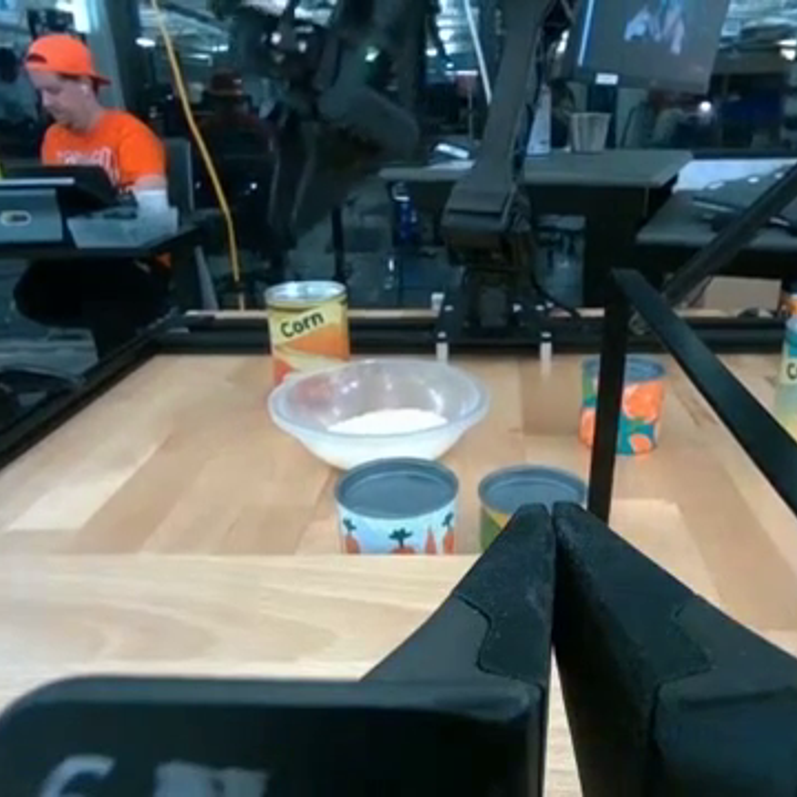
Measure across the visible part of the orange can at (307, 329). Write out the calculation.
Actual size ~ 6.4 cm
Opposite edges: (270, 334), (347, 325)
Size in pixels = sqrt((347 - 270)**2 + (334 - 325)**2) = 78 px
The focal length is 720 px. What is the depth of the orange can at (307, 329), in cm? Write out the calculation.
Distance from the camera = focal length * actual size / size in pixels = 720 * 6.4 / 78 = 59.1 cm
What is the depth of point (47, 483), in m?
0.50
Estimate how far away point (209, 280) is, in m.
2.19
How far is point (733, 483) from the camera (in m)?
0.48
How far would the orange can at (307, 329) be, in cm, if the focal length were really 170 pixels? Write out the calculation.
Distance from the camera = focal length * actual size / size in pixels = 170 * 6.4 / 78 = 13.9 cm
